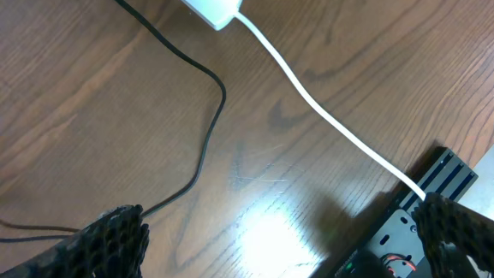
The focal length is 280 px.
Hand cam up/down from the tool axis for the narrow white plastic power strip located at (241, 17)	up
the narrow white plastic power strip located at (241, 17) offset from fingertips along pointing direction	12.0 inches
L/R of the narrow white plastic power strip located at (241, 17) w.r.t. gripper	left
